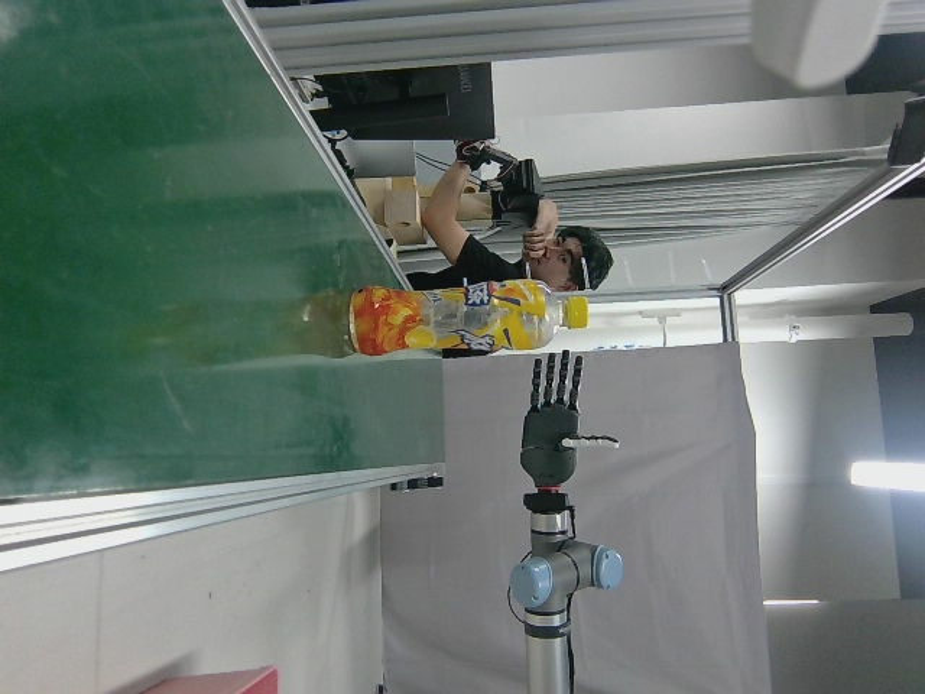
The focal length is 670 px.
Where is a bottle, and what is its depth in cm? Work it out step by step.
Location: (515, 314)
Opposite edges: (467, 287), (470, 349)
Size in the image = sqrt((470 - 467)^2 + (349 - 287)^2) = 62 px
True size: about 6.2 cm
Distance from the camera = focal length * true size / size in the image = 670 * 6.2 / 62 = 67.0 cm
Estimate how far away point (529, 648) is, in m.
1.17
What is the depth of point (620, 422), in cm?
168.4
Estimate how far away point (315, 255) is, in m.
0.52
